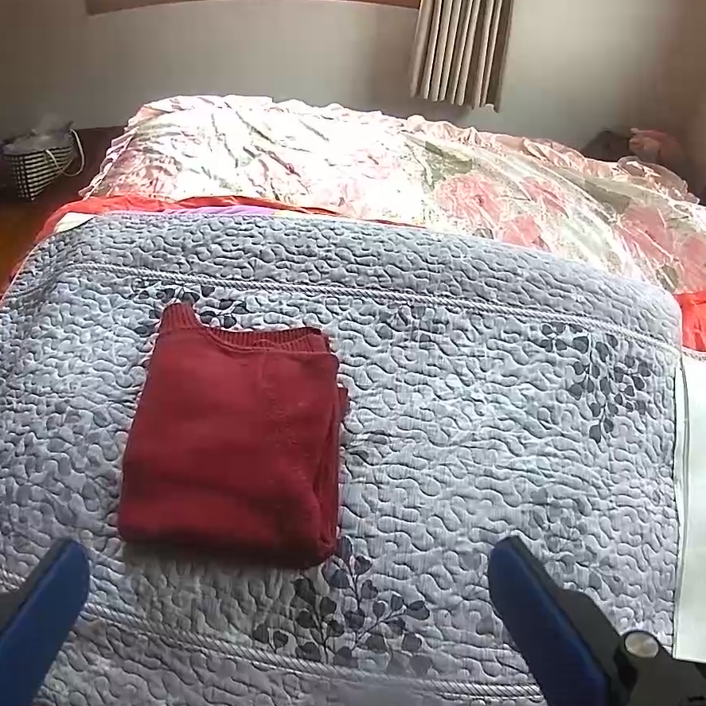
Question: What does the red sweater at (x=229, y=443) measure across (centimeters)?
Answer: 23.8 cm.

